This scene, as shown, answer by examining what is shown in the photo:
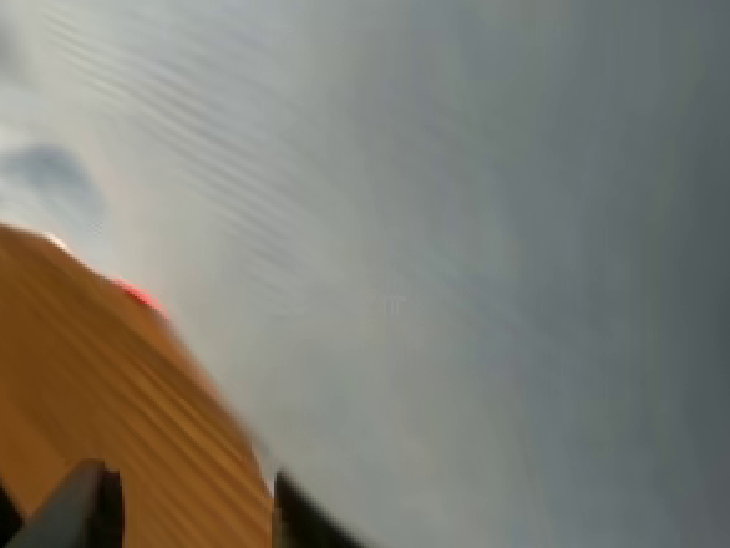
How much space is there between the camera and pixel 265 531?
0.149 meters

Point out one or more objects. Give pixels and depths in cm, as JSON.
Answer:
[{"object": "blue cloth", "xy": [526, 135], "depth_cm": 7.8}]

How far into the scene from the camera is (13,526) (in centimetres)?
30.2

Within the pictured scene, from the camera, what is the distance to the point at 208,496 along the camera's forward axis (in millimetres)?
161

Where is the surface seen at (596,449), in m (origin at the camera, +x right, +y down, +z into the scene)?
(0.022, 0.017, 0.088)

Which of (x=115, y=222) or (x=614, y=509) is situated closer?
(x=614, y=509)

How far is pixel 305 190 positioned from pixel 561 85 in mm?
38

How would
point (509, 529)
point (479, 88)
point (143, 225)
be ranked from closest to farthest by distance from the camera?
point (479, 88) < point (509, 529) < point (143, 225)

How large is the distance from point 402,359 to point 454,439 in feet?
0.036

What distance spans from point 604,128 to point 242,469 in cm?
9.6

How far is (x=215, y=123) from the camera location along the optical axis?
0.351ft

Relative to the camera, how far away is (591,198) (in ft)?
0.251

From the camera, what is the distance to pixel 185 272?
0.129 metres

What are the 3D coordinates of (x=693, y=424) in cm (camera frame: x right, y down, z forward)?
(2.8, 1.3, 7.9)

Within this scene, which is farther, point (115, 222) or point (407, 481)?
point (115, 222)

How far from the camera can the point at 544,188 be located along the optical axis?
7.9 centimetres

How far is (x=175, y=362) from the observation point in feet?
0.488

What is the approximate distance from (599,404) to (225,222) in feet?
0.182
